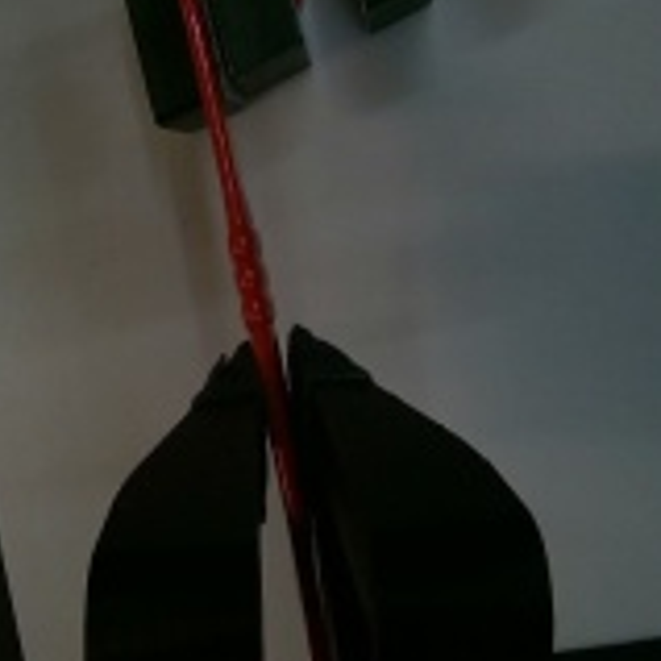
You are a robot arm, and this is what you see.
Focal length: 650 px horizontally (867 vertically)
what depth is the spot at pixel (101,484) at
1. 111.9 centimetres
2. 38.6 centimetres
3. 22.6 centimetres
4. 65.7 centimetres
3
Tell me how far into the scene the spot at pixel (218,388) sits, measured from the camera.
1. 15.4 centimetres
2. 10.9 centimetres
2
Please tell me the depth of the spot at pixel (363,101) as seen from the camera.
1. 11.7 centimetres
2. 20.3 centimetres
2
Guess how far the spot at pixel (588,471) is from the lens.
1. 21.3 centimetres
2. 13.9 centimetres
1
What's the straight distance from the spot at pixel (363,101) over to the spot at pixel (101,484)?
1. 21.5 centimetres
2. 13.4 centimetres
2
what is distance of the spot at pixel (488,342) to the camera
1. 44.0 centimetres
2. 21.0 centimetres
2
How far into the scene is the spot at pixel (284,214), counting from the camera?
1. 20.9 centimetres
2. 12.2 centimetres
1
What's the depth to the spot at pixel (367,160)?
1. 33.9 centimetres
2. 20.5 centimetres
2
